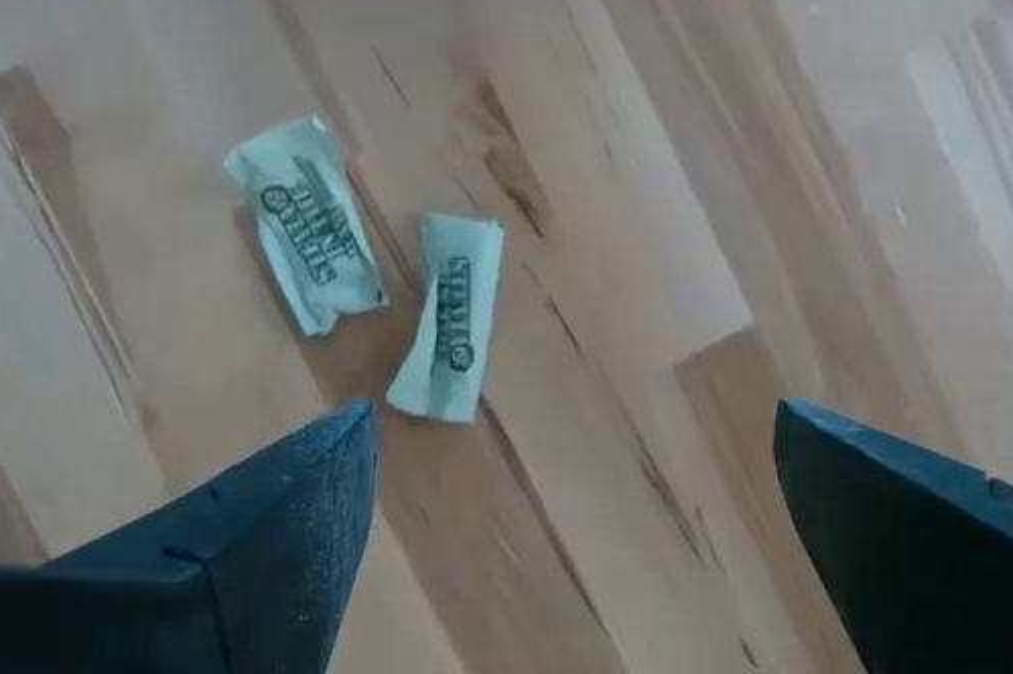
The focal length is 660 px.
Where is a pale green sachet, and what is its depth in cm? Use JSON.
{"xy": [285, 167], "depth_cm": 19.4}
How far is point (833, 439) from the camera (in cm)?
8.9
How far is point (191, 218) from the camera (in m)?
0.193
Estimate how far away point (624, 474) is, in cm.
20.9
